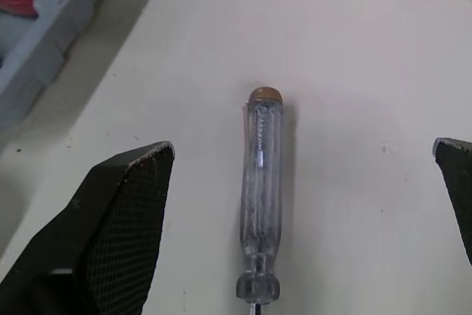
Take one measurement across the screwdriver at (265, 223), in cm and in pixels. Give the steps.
Physical size ~ 1.4 cm
Edges: (240, 222), (281, 224)
Size in the image = sqrt((281 - 240)**2 + (224 - 222)**2) = 41 px
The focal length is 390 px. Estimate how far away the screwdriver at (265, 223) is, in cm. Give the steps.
Depth = focal length * physical size / size in the image = 390 * 1.4 / 41 = 13.3 cm
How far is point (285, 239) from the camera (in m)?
0.127
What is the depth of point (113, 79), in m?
0.151
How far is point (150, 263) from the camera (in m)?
0.081
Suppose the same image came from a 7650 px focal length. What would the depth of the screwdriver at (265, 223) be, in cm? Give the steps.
Depth = focal length * physical size / size in the image = 7650 * 1.4 / 41 = 261.2 cm
